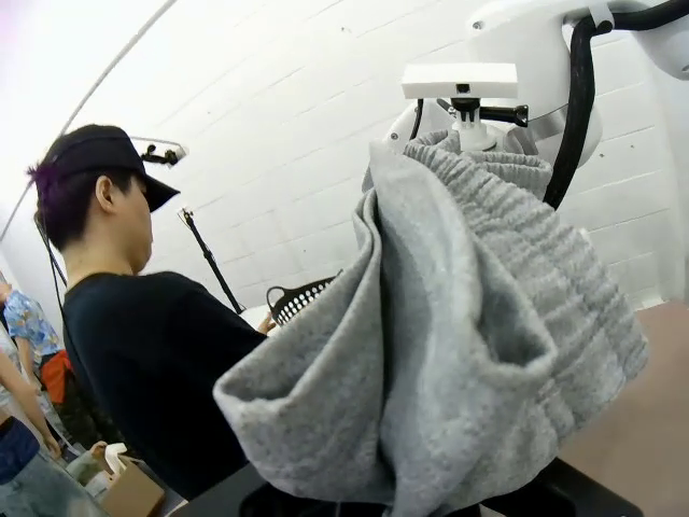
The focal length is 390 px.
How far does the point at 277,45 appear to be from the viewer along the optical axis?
1560 millimetres

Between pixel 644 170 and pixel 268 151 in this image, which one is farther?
pixel 268 151

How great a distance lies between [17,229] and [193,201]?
250.9 centimetres

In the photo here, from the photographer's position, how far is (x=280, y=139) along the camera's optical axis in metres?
1.77

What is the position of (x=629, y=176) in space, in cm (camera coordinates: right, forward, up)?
(123.4, 133.3, 37.7)

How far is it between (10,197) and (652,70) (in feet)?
15.38

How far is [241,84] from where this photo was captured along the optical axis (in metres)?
1.69

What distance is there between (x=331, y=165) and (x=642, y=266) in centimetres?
157.4

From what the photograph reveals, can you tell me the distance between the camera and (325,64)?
1546 mm

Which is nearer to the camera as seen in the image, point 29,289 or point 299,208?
point 299,208

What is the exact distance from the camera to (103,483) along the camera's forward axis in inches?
71.50

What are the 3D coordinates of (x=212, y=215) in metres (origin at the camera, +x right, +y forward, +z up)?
(-0.740, 2.100, 0.268)

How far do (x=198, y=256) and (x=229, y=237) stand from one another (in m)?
0.31

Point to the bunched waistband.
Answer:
(528, 248)

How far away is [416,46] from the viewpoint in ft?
4.61

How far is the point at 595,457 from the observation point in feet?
1.50

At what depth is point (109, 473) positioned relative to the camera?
1.90 meters

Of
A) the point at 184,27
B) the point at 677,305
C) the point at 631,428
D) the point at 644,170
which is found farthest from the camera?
the point at 184,27
